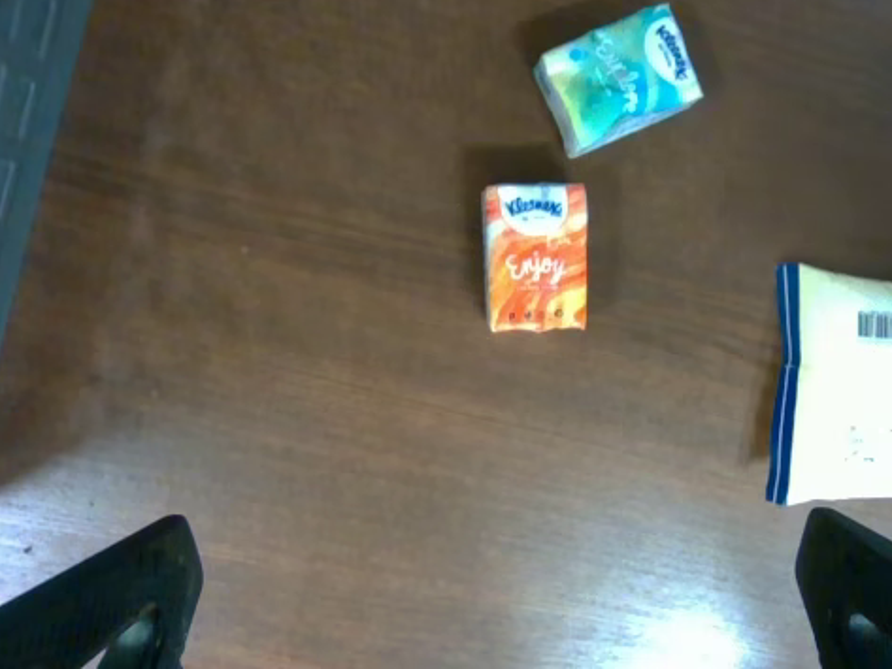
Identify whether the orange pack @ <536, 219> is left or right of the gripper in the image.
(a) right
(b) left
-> a
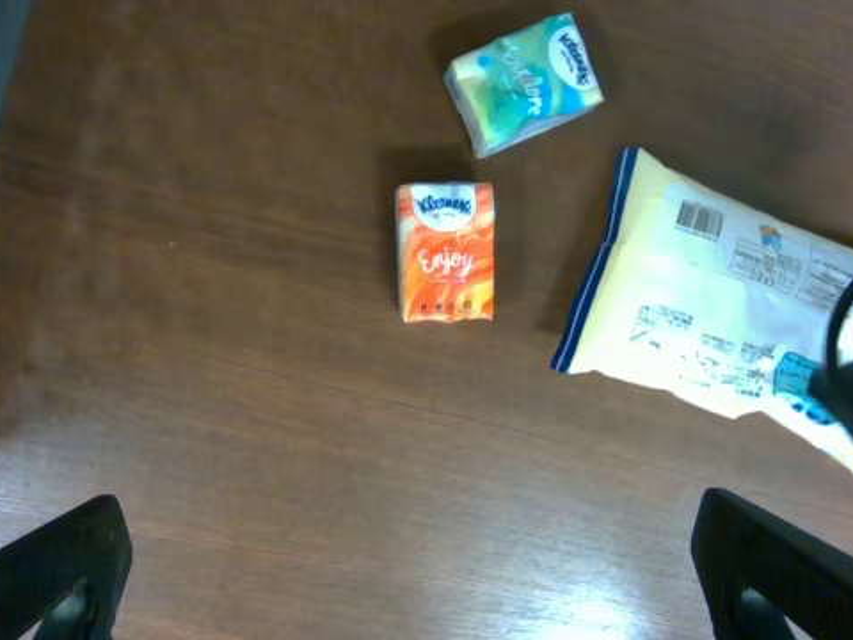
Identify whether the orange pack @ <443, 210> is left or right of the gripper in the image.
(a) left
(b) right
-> b
